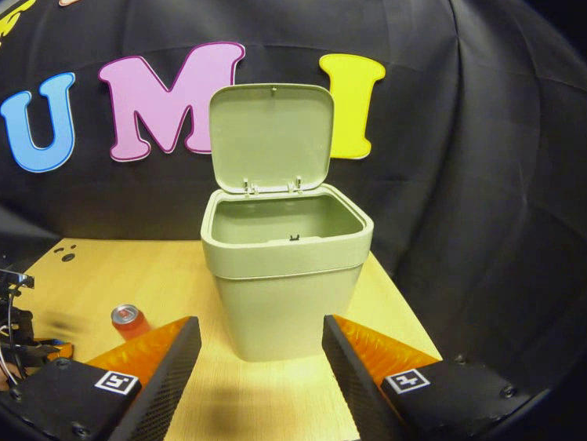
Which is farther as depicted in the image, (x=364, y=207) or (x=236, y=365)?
(x=364, y=207)

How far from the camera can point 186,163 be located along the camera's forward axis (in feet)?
1.90

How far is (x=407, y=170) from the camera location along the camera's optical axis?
68.1 centimetres

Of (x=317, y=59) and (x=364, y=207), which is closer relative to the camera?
(x=317, y=59)

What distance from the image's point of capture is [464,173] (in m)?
0.61

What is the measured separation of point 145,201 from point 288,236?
449mm

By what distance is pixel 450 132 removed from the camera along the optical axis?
2.012 feet

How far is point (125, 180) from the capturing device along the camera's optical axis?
0.58 meters

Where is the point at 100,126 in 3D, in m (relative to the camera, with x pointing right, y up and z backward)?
(-0.480, 0.273, -0.459)

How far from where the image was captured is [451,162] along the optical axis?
639mm

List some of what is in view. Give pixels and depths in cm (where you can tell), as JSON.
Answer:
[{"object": "desktop", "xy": [261, 410]}, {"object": "can", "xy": [127, 318], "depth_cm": 31.1}]

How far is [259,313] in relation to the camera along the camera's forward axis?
0.981 ft

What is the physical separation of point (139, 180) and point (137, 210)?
0.422 feet

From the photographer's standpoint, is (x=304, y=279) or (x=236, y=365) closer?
(x=304, y=279)

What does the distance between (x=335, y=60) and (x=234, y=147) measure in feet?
1.17

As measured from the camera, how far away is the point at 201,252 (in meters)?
0.72

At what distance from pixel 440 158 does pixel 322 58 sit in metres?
0.48

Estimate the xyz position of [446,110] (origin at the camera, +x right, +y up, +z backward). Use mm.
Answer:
(461, 353, -572)
